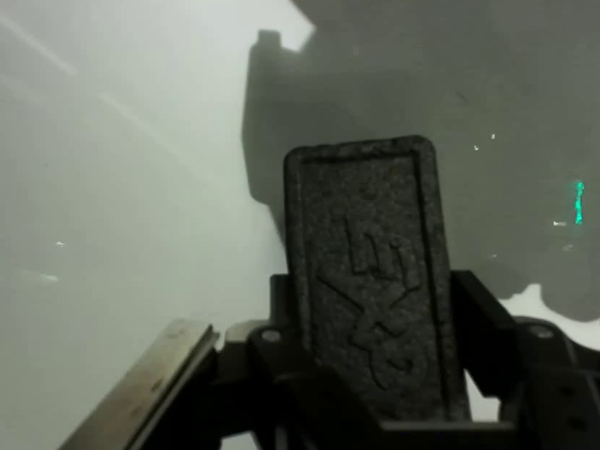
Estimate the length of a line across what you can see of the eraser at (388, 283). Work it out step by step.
Physical size ≈ 4.8 cm
Edges: (295, 296), (449, 275)
Size in the image = √((449 - 295)² + (296 - 275)²) = 155 px
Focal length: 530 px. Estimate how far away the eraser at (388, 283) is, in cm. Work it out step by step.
Depth = focal length × physical size / size in the image = 530 × 4.8 / 155 = 16.4 cm
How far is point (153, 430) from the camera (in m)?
0.093
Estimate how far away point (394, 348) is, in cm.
15.5
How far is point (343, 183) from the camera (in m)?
0.170
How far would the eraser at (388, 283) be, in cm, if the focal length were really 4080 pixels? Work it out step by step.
Depth = focal length × physical size / size in the image = 4080 × 4.8 / 155 = 126.3 cm
